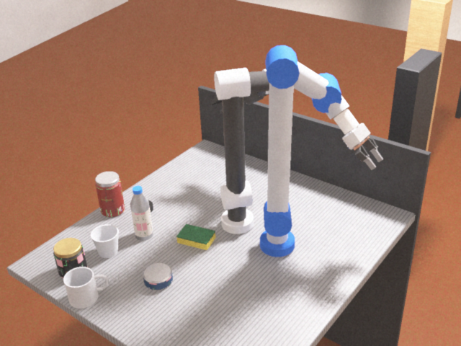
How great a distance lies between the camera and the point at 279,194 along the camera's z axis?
1.675m

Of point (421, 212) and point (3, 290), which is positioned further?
point (421, 212)

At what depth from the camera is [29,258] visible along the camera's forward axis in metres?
1.817

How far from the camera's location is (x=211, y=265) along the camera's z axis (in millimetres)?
1756

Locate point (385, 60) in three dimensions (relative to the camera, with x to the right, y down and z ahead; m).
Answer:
(1.349, -0.984, 5.078)

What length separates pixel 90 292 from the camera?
161.6 cm

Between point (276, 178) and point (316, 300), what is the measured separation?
1.174 feet

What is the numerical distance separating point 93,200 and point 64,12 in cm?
324.4

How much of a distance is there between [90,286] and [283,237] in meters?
0.582

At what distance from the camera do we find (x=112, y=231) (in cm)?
182.5

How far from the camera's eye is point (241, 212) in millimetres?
1859

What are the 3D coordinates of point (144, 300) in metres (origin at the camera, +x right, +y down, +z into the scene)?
(-0.243, 0.361, 1.643)

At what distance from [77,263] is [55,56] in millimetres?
4168

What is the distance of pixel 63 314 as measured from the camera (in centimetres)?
268.7

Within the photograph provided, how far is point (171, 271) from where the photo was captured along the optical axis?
169.2 centimetres

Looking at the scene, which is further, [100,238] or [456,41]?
[456,41]

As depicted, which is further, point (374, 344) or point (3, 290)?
point (3, 290)
